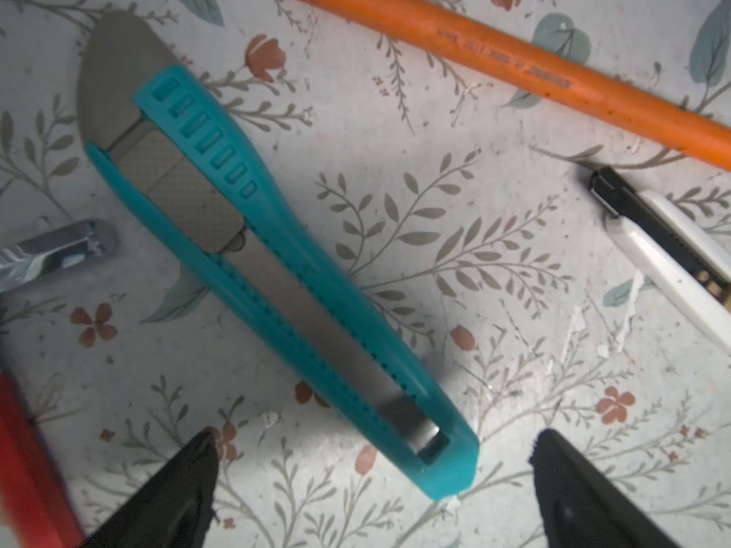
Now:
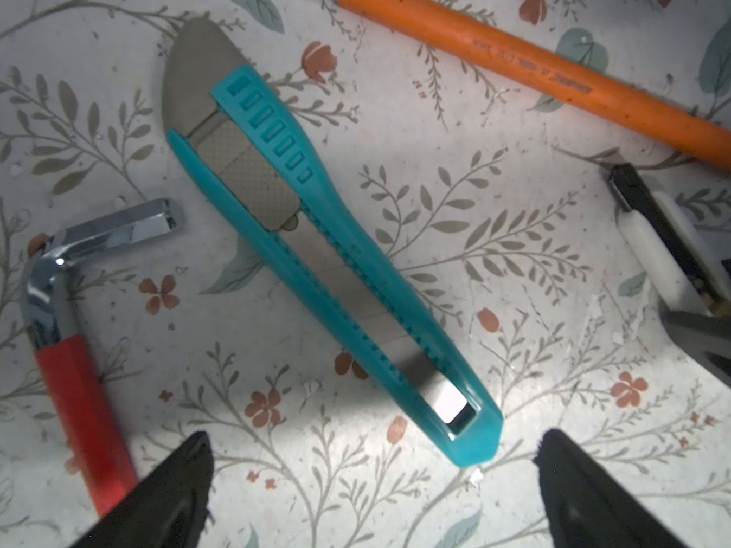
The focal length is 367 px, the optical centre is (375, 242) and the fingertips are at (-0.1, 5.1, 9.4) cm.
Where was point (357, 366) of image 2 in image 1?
[318, 396]
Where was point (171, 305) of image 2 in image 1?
[107, 337]
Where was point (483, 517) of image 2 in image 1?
[462, 546]
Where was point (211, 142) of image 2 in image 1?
[135, 156]
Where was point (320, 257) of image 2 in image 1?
[271, 279]
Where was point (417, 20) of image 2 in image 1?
[373, 8]
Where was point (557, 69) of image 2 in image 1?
[533, 61]
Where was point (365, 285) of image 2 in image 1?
[323, 309]
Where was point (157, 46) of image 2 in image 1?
[76, 44]
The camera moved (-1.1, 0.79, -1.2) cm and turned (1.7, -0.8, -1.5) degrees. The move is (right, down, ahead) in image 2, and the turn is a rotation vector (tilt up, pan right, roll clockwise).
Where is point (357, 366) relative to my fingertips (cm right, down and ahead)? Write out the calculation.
Same point in image 1: (318, 396)
Lens distortion: small
Corrected for the turn = (318, 396) rotated by (-1.7, 0.8, 1.5) degrees = (318, 407)
Shift in y = 407 − 366 = 41 px
Pixels from centre = 407 − 242 = 165 px
Depth = (focal length × move down − pixels from centre × move ahead) / shift = (367 × 0.79 − 165 × (-1.2)) / 41 = (289.93 − (-198)) / 41 = 487.93 / 41 = 11.9 cm
Right of the camera ≈ -0.6 cm
Down from the camera ≈ 3.8 cm
Offset = (right, down, depth) − fingertips = (-0.6, 3.8, 11.9) − (-0.1, 5.1, 9.4) = (-0.5, -1.3, 2.5) cm
Between the fingers? no
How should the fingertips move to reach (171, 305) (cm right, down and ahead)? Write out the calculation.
Same point in image 1: (107, 337)
Lens distortion: small
Corrected for the turn = (107, 337) rotated by (-1.7, 0.8, 1.5) degrees = (110, 341)
Shift in x = 110 − 171 = -61 px
Pixels from centre = 110 − 375 = -265 px
Depth = (focal length × move right − pixels from centre × move ahead) / shift = (367 × (-1.1) − (-265) × (-1.2)) / (-61) = (-403.7 − 318) / (-61) = -721.7 / (-61) = 11.8 cm
Right of the camera = (x − centre x) × depth / focal length = (171 − 375) × 11.8 / 367 = -6.6 cm
Down from the camera = (y − centre y) × depth / focal length = (305 − 242) × 11.8 / 367 = 2.0 cm
Offset = (right, down, depth) − fingertips = (-6.6, 2.0, 11.8) − (-0.1, 5.1, 9.4) = (-6.5, -3.1, 2.4) cm
Between the fingers? no
